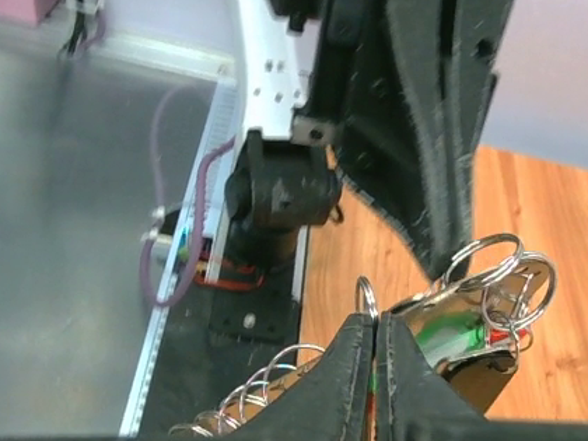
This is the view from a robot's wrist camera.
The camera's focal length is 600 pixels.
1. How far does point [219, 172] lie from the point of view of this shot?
The camera is 26.3 inches from point [219, 172].
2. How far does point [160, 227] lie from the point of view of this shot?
The camera is 23.8 inches from point [160, 227].
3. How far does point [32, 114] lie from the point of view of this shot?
The camera is 26.7 inches from point [32, 114].
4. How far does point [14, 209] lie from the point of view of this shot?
The camera is 23.4 inches from point [14, 209].
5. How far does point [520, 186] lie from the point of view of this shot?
The camera is 29.7 inches from point [520, 186].
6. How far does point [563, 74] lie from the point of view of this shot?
The camera is 29.7 inches from point [563, 74].
